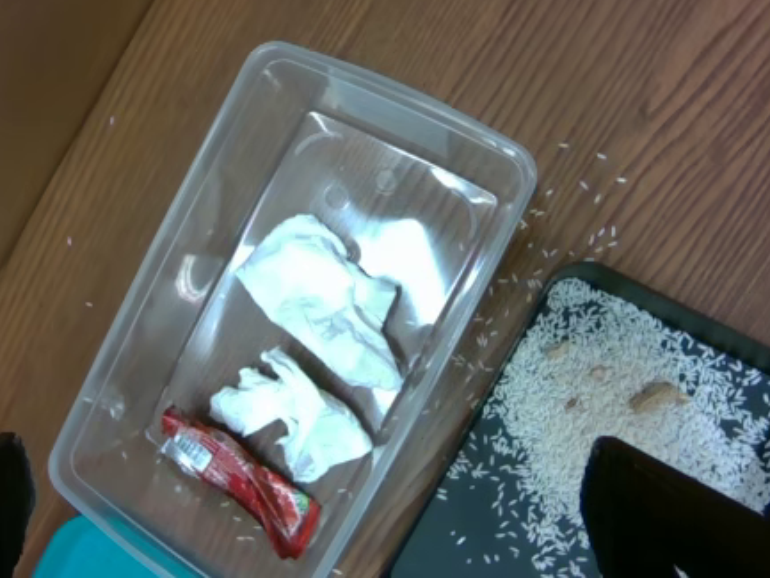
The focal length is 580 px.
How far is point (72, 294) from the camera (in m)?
0.489
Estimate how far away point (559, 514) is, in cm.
37.4
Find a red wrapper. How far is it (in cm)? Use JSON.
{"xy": [200, 447], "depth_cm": 42.3}
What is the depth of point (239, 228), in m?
0.443
